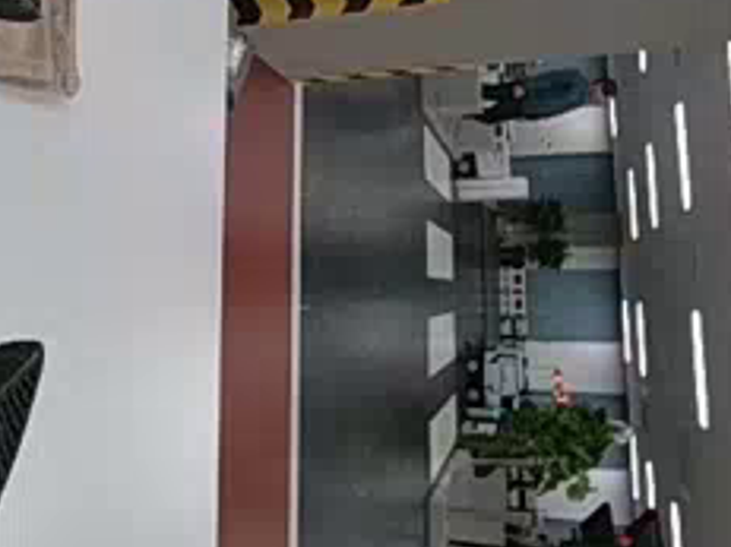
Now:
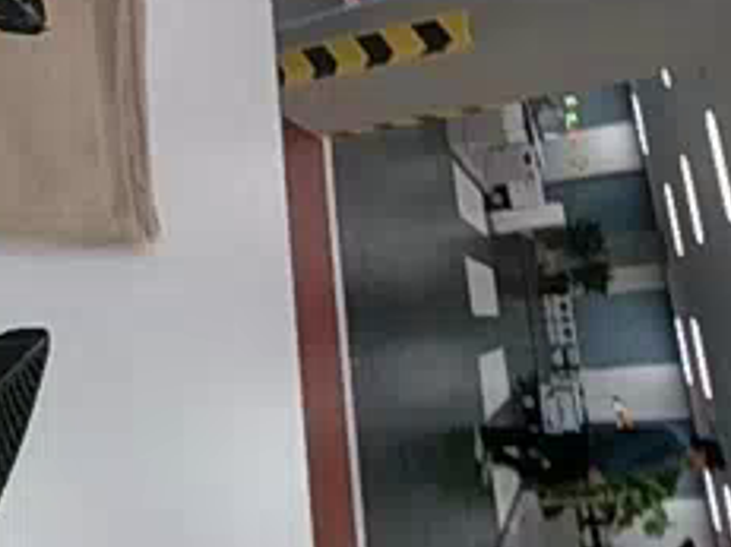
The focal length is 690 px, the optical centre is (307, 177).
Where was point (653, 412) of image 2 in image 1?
[590, 386]
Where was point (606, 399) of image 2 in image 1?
[546, 370]
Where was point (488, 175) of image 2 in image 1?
[458, 142]
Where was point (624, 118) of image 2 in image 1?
[598, 99]
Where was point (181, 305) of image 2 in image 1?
[95, 175]
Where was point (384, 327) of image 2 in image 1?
[337, 280]
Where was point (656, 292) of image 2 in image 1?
[607, 273]
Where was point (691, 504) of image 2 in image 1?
[613, 473]
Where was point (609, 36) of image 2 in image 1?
[587, 6]
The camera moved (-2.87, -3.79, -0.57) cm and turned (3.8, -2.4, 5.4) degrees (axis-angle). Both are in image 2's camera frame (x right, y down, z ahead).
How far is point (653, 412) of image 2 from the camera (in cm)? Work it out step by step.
Same point in image 1: (590, 386)
Lens distortion: small
Without the rotation = (590, 386) rotated by (-3.8, 2.4, -5.4) degrees = (653, 411)
Disparity in y = 411 - 412 = -1 px, too small to triangulate
Estimated depth: about 1358.5 cm
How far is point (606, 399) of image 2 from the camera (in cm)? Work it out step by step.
Same point in image 1: (546, 370)
Lens distortion: small
Without the rotation = (546, 370) rotated by (-3.8, 2.4, -5.4) degrees = (604, 398)
Disparity in x = 604 - 606 = -2 px, too small to triangulate
Estimated depth: about 1395.4 cm
